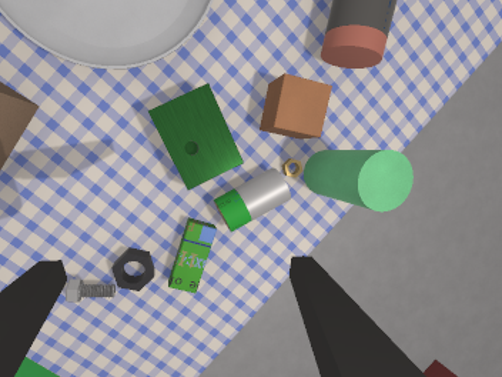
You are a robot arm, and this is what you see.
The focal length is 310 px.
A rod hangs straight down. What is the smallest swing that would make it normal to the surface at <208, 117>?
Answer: around 0 deg
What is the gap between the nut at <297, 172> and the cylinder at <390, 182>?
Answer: around 5 mm
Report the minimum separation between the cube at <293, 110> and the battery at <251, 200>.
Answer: around 31 mm
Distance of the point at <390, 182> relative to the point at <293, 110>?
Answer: around 90 mm
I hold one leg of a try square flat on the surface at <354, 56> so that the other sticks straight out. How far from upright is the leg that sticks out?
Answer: around 90 deg
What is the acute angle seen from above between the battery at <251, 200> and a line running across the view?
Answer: around 26 deg
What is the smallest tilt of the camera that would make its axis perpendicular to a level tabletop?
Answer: around 17 deg
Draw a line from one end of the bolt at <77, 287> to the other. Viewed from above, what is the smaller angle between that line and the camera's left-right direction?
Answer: around 6 deg
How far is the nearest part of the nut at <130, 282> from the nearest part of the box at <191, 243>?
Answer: around 15 mm
